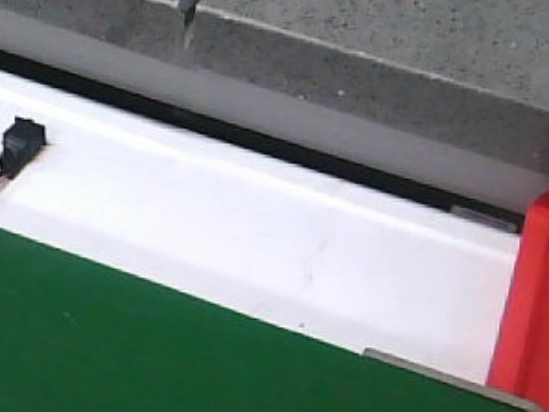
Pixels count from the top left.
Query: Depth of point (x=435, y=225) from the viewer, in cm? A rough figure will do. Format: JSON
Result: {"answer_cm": 55}
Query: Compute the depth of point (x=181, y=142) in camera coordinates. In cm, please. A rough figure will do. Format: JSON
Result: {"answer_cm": 57}
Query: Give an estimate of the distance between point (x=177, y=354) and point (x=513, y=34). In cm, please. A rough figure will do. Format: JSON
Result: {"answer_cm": 27}
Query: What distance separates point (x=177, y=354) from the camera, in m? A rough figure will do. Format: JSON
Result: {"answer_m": 0.38}
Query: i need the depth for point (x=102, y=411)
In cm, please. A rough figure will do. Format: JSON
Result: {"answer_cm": 35}
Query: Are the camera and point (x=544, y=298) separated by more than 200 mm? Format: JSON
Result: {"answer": true}
